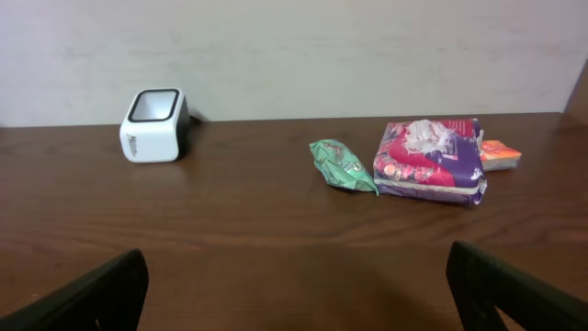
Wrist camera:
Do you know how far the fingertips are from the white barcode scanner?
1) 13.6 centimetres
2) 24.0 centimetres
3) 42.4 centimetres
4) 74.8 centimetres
3
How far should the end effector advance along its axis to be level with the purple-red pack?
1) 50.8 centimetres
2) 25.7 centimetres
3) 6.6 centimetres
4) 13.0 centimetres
2
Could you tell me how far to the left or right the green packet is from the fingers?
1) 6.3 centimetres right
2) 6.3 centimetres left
1
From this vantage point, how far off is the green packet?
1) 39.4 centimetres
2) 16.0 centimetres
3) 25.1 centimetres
1
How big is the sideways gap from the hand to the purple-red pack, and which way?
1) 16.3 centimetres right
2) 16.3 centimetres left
1
